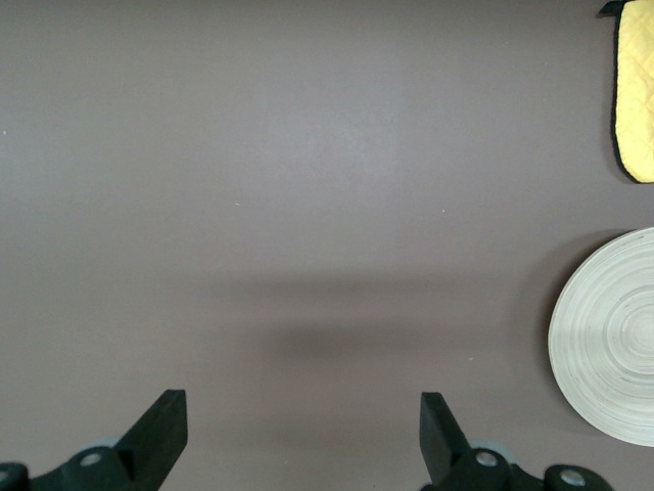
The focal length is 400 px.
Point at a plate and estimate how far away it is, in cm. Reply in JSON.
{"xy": [603, 317], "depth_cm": 52.3}
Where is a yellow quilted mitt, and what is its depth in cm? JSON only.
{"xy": [635, 63], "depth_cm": 49.0}
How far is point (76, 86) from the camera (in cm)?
53.1
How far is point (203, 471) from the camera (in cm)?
59.5
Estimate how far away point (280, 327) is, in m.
0.56
